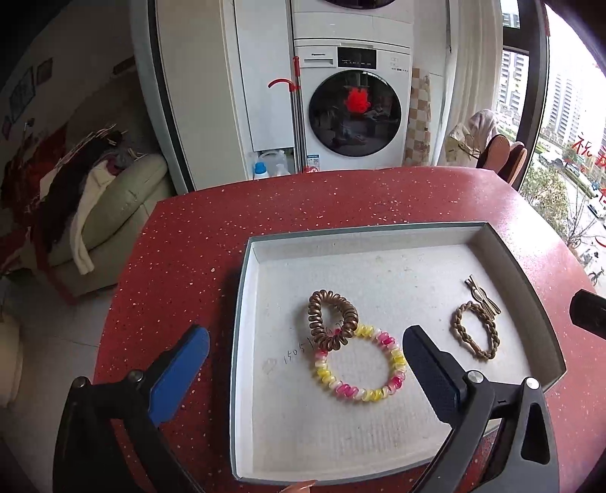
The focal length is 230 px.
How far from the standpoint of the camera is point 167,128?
28.75 inches

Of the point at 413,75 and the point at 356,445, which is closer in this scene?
the point at 356,445

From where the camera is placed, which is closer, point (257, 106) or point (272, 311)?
point (272, 311)

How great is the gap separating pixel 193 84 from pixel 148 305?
2.776ft

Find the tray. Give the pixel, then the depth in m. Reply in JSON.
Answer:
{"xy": [242, 303], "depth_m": 0.184}

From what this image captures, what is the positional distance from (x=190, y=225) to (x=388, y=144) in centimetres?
119.0

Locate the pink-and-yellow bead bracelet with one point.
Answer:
(360, 366)

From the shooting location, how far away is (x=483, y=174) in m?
0.40

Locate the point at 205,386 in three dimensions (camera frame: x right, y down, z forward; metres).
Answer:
(-0.085, 0.106, 0.162)

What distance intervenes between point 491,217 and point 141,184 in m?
0.98

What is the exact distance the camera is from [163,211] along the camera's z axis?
35.0cm

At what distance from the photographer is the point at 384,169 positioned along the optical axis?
397 millimetres

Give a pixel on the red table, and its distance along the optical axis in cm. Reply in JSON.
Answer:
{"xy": [189, 258], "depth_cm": 26.6}

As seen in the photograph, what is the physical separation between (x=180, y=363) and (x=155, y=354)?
15.0 centimetres

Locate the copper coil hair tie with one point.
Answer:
(332, 319)

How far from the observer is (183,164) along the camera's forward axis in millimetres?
870

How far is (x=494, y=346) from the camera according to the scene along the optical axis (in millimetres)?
152

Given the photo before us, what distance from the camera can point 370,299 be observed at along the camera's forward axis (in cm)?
20.8

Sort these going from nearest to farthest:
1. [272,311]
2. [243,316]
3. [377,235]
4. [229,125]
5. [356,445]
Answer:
[356,445], [243,316], [272,311], [377,235], [229,125]

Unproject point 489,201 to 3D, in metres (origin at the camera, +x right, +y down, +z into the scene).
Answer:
(0.336, -0.105, 0.322)

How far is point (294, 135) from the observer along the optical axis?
3.018 ft
